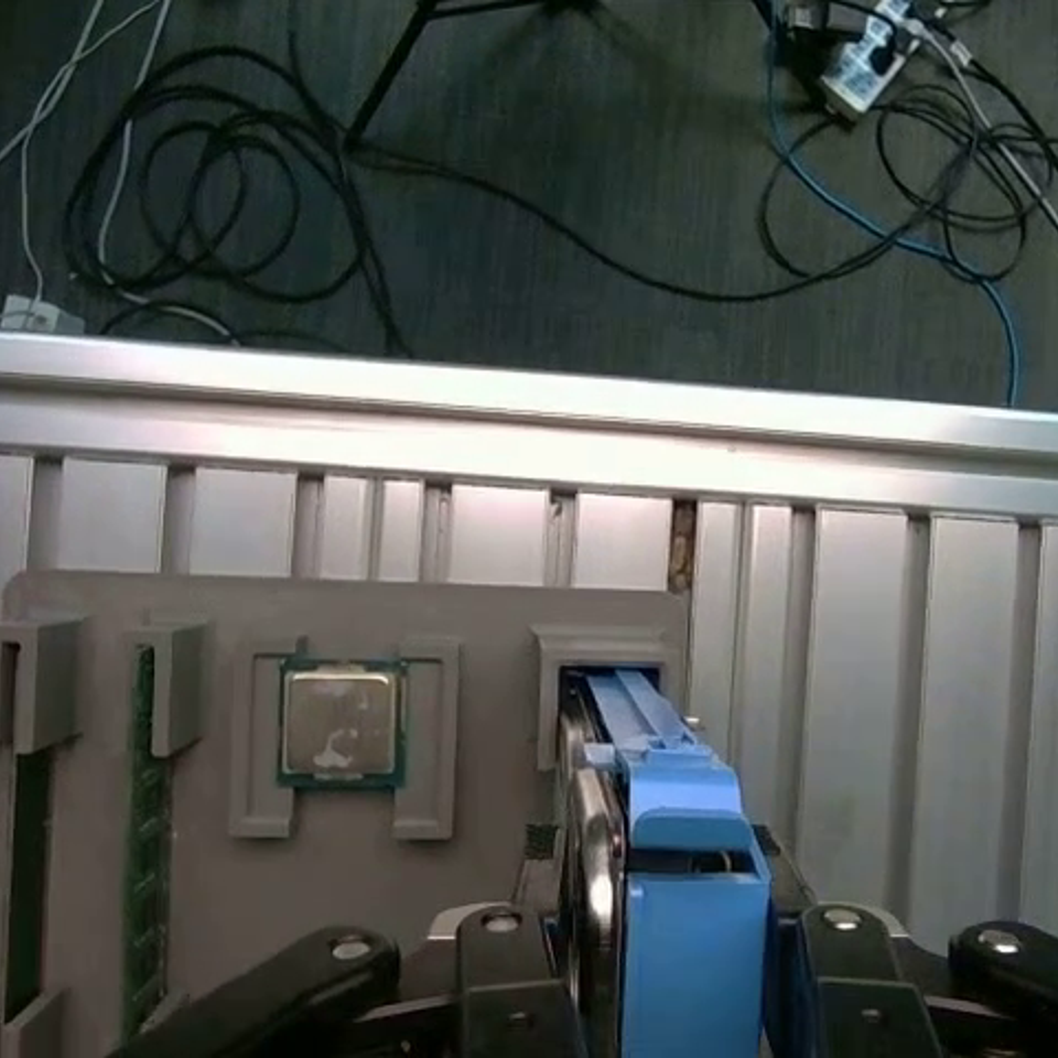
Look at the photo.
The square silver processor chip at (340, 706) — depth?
256 mm
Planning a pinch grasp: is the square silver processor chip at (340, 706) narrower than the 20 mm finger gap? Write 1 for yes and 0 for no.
0
